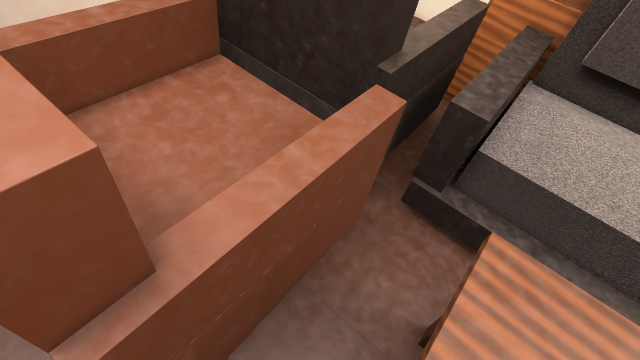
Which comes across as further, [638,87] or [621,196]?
[638,87]

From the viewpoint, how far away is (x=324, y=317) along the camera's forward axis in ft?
3.602

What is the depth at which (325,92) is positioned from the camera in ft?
3.861

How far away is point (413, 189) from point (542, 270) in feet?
1.945

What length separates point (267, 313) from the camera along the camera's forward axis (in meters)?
1.011

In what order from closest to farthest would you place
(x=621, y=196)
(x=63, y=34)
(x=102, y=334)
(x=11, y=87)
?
1. (x=11, y=87)
2. (x=102, y=334)
3. (x=63, y=34)
4. (x=621, y=196)

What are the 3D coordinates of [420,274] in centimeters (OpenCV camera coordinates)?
(36.8, 34.6, 125.1)

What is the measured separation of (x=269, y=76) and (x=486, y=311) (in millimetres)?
1057

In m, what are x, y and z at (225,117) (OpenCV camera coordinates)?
(-0.298, -0.197, 1.076)

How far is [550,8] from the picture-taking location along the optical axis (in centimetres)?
148.8

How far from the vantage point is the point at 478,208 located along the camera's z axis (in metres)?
1.262

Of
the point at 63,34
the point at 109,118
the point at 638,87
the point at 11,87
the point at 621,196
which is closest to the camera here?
the point at 11,87

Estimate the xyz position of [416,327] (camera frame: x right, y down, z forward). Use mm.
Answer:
(317, 484, 1122)

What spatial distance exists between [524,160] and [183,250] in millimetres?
1121

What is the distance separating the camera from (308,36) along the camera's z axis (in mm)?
1093

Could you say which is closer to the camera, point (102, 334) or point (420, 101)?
point (102, 334)

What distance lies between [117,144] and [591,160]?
1.555 meters

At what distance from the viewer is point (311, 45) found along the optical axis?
3.625ft

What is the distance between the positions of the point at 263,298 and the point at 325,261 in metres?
0.385

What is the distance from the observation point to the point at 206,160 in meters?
0.950

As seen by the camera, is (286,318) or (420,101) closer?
(286,318)

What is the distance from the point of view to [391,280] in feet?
3.996

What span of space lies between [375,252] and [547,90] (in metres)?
1.060
